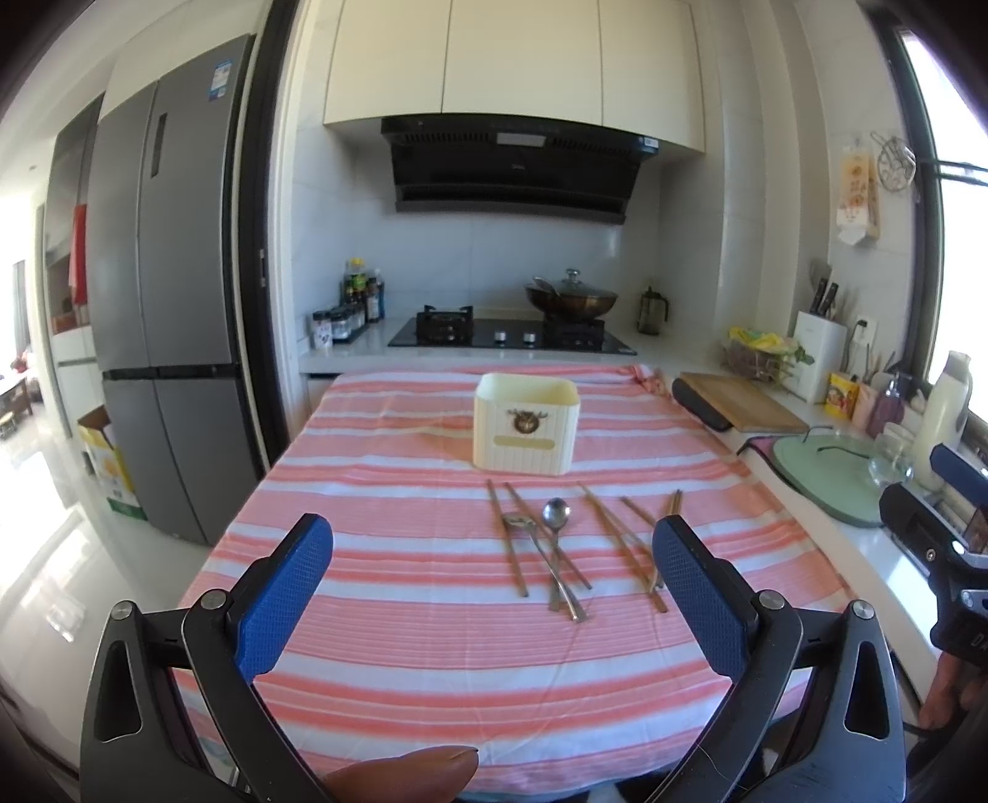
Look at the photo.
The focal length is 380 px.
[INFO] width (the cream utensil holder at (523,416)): 6.1 in
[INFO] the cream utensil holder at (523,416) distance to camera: 22.1 in
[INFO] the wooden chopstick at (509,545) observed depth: 17.9 in
